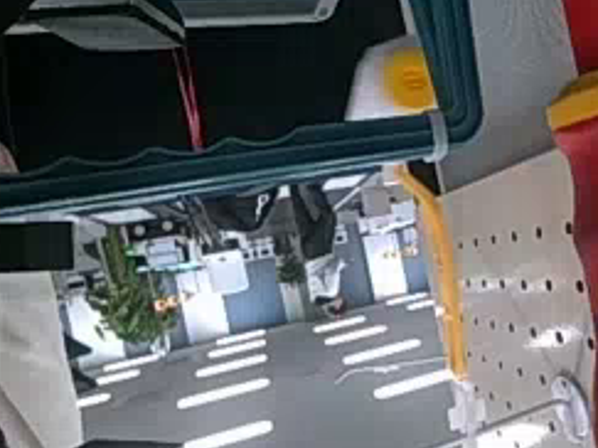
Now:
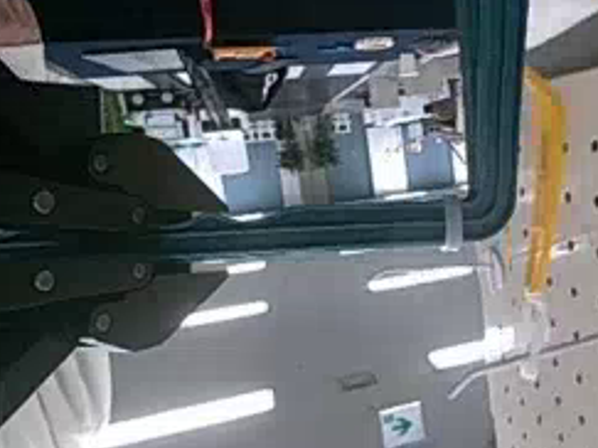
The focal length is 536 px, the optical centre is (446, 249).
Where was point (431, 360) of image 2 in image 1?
out of view
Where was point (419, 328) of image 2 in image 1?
[428, 434]
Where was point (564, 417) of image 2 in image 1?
out of view
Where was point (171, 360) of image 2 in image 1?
out of view
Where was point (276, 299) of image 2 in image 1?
[280, 417]
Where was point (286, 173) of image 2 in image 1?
[286, 287]
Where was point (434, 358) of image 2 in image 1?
out of view
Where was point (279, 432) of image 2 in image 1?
out of view
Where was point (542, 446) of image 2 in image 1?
out of view
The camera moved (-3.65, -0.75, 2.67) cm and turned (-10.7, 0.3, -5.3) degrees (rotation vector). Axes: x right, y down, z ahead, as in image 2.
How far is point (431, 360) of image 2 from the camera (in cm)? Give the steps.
Same point in image 1: out of view, so can't triangulate
Estimated depth ≈ 376.8 cm
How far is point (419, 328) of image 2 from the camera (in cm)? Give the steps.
Same point in image 1: (428, 434)
Lens distortion: small
With the camera's turn undone = (428, 434) rotated by (10.7, -0.3, 5.3) degrees = (414, 325)
Disparity in x = 414 - 419 = -5 px, too small to triangulate
Estimated depth ≈ 393.6 cm
